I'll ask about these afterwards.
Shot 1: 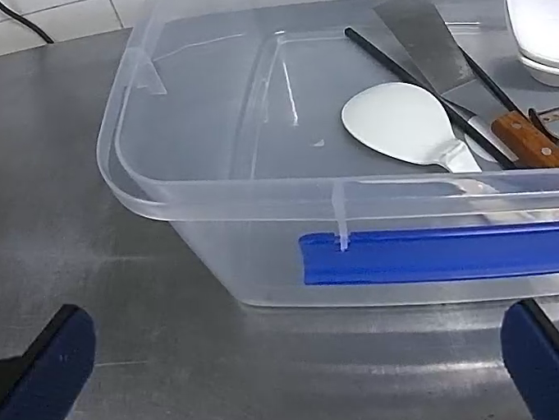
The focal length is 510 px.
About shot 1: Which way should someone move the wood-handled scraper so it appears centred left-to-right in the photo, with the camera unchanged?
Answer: left
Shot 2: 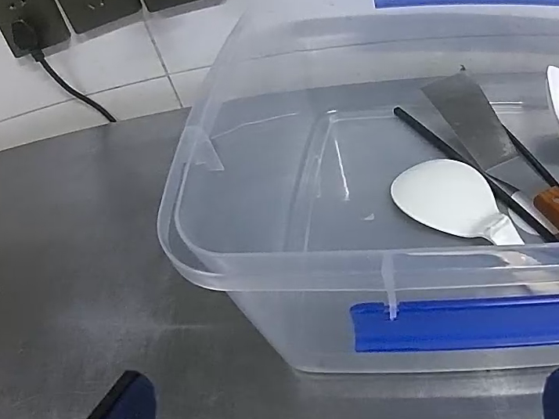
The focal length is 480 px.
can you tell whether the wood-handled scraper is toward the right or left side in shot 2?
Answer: right
